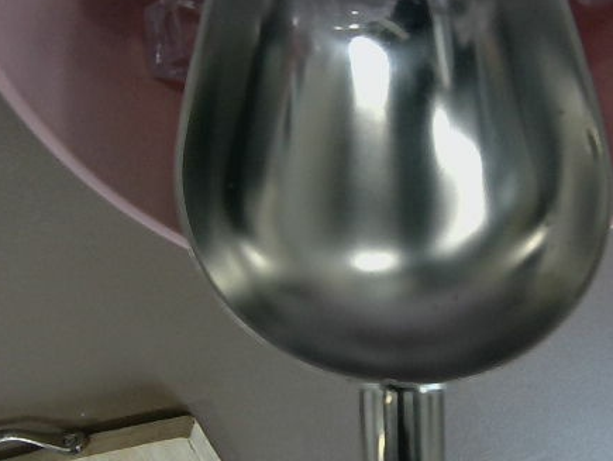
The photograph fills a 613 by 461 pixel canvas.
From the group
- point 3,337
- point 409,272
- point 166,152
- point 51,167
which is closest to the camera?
point 409,272

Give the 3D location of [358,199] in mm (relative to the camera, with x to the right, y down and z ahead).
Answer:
(11, -6, 131)

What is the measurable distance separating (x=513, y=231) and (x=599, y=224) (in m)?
0.020

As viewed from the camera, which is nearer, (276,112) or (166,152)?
(276,112)

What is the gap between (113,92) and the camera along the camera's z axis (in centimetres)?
18.9

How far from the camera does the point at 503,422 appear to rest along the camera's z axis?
0.350 metres

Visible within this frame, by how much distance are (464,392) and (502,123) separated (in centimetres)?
23.5

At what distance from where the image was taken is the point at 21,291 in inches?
12.26

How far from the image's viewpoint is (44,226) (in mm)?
292

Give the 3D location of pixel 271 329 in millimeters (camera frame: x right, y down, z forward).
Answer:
(-7, 20, 130)

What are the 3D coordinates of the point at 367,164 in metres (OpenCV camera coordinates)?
(0.012, -0.013, 0.133)

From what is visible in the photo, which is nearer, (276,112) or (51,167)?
(276,112)

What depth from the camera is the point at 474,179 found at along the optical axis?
0.131 meters

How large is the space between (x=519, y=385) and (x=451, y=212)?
0.781 feet

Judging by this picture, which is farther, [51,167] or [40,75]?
[51,167]

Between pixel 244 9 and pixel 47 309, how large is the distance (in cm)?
22.1

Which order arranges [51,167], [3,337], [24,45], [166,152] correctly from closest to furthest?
[24,45] < [166,152] < [51,167] < [3,337]

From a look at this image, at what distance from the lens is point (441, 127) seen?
0.440ft

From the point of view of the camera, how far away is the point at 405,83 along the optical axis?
5.42 inches

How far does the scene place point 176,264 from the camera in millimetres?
301

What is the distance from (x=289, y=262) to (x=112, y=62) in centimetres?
9.7

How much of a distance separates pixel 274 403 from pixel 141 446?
0.071m

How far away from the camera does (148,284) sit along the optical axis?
0.307 metres
